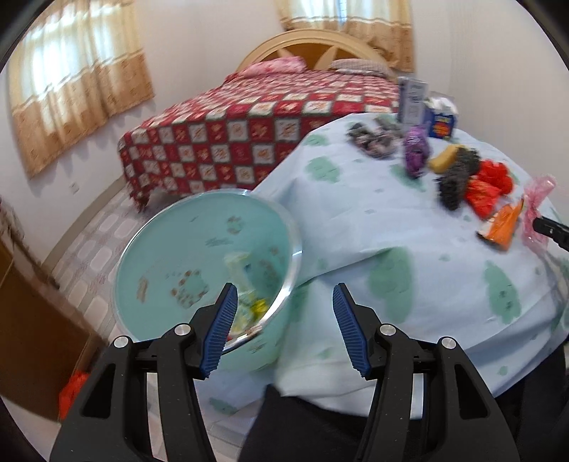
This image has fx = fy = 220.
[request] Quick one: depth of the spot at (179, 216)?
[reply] That's 29 centimeters.
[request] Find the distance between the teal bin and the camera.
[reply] 31 centimeters.
